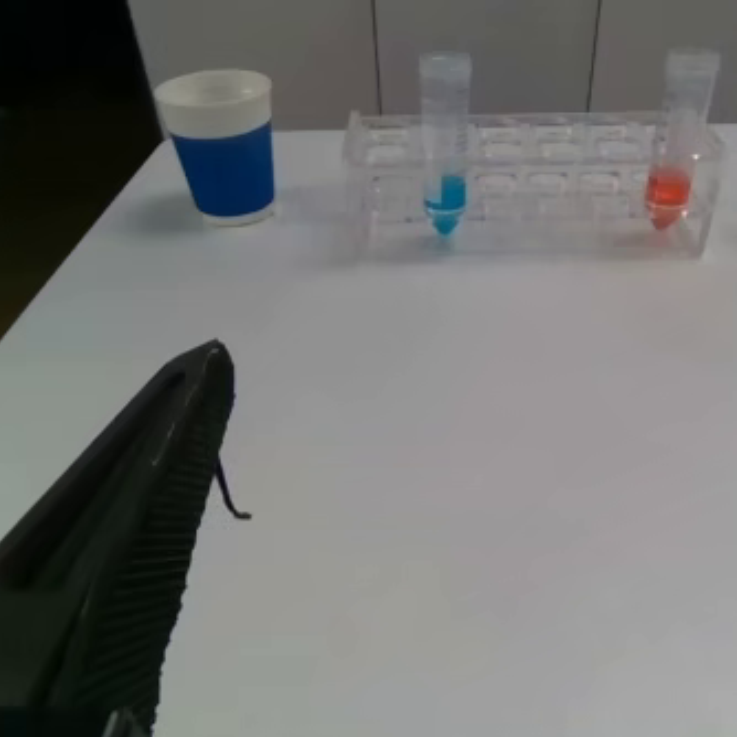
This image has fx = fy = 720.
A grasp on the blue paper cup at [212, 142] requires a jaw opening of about 0.062 m.
